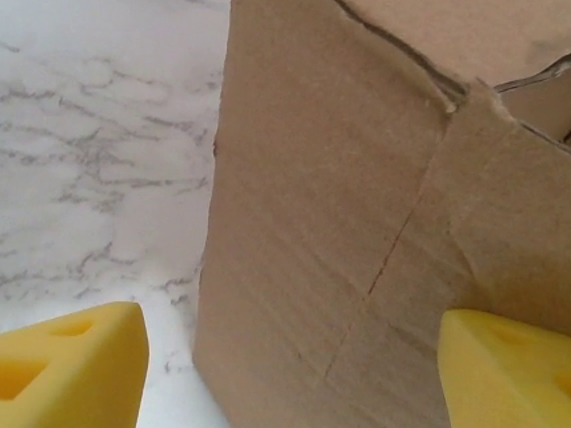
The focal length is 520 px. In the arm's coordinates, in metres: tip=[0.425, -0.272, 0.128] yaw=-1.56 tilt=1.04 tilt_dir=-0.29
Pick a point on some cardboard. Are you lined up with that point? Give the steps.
Cardboard: at (451, 95)
Spot straight below the gripper: (153, 374)
Offset right in the picture ~ 0.004 m
Offset up in the picture ~ 0.028 m
Picture right, in the arm's axes = (cos(yaw), sin(yaw)) = (cos(-1.56), sin(-1.56)) = (0.011, -1.000)
Picture up, in the arm's axes = (-sin(yaw), cos(yaw)) = (1.000, 0.011)
Move = offset right * picture right + offset up * picture up = 0.004 * (0.011, -1.000) + 0.028 * (1.000, 0.011) = (0.028, -0.004) m
New position = tip + move = (0.425, -0.272) + (0.028, -0.004) = (0.453, -0.276) m
Distance to move = sqrt(0.028**2 + (-0.004)**2) = 0.028 m
Lined up (within 0.02 m)? 0.028 >= 0.02, so no
